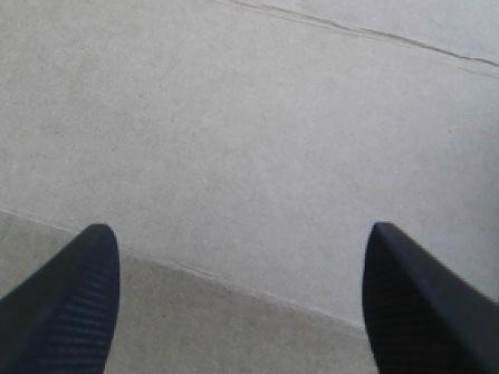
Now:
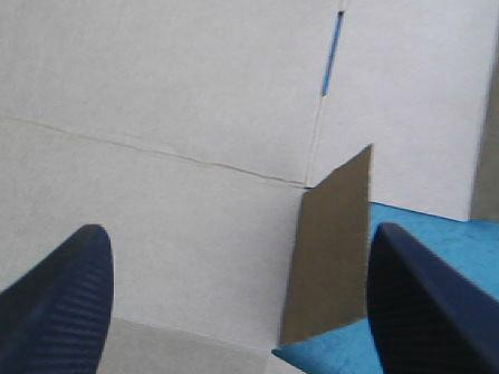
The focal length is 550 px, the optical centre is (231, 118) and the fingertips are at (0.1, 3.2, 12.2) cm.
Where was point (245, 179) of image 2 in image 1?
[425, 59]
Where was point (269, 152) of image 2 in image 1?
[472, 14]
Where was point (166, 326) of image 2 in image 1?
[291, 302]
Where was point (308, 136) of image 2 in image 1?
out of view
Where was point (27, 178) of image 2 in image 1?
[61, 41]
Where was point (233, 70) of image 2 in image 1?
out of view
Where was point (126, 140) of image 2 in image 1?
out of view
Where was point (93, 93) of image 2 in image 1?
out of view
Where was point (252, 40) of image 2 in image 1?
out of view
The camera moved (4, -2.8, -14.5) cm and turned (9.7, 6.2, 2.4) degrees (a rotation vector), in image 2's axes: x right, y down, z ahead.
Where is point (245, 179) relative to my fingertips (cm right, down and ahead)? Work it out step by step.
In image 1: (425, 59)
Lens distortion: small
Without the rotation = (425, 59) rotated by (-9.7, -6.2, -2.4) degrees = (359, 146)
Parallax in x = 359 - 245 = 114 px
Pixels from centre = 359 - 231 = 128 px
Depth = (focal length · move right - pixels from centre · move ahead) / parallax = (550 · 4 - 128 · (-14.5)) / 114 = (2200 - (-1856)) / 114 = 4056 / 114 = 35.6 cm
Right of the camera = (x - centre x) · depth / focal length = (245 - 231) · 35.6 / 550 = 0.9 cm
Down from the camera = (y - centre y) · depth / focal length = (179 - 118) · 35.6 / 550 = 3.9 cm
From the fingertips = (right, down, depth) - fingertips = (0.9, 3.9, 35.6) - (0.1, 3.2, 12.2) = (0.8, 0.7, 23.4) cm
If I closed now, would that point be between the fingertips? no
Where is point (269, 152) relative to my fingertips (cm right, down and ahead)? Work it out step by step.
In image 1: (472, 14)
Lens distortion: small
Without the rotation = (472, 14) rotated by (-9.7, -6.2, -2.4) degrees = (398, 102)
Parallax in x = 398 - 269 = 129 px
Pixels from centre = 398 - 231 = 167 px
Depth = (focal length · move right - pixels from centre · move ahead) / parallax = (550 · 4 - 167 · (-14.5)) / 129 = (2200 - (-2421.5)) / 129 = 4621.5 / 129 = 35.8 cm
Right of the camera = (x - centre x) · depth / focal length = (269 - 231) · 35.8 / 550 = 2.5 cm
Down from the camera = (y - centre y) · depth / focal length = (152 - 118) · 35.8 / 550 = 2.2 cm
From the fingertips = (right, down, depth) - fingertips = (2.5, 2.2, 35.8) - (0.1, 3.2, 12.2) = (2.4, -1.0, 23.6) cm
If I closed now, would that point be between the fingertips? no
